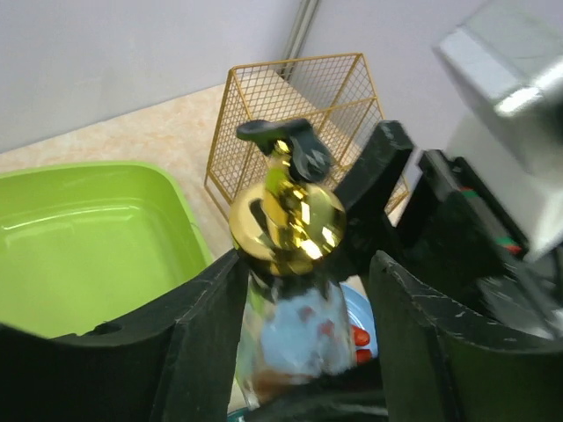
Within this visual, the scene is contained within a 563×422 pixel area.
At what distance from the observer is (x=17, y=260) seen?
1.648 ft

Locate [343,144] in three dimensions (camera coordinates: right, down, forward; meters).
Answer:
(0.138, -0.147, 0.836)

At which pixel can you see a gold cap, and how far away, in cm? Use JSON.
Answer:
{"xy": [287, 221], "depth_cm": 12.2}

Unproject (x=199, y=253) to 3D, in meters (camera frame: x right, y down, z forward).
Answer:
(-0.108, 0.057, 0.512)

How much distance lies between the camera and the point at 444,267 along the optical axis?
14.8cm

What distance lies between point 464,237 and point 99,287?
1.621 feet

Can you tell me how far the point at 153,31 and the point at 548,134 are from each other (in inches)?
25.81

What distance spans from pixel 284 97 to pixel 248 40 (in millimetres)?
143

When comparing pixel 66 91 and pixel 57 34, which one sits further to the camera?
pixel 66 91

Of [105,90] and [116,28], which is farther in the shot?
[105,90]

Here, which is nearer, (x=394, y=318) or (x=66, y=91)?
(x=394, y=318)

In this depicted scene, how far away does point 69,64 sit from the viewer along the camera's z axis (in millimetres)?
567

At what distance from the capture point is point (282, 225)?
12.2 centimetres

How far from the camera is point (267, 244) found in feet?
0.403

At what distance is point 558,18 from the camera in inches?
22.06

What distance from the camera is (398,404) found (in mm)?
100

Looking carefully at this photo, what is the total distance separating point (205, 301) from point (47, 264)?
0.507m

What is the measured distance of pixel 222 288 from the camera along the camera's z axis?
110mm
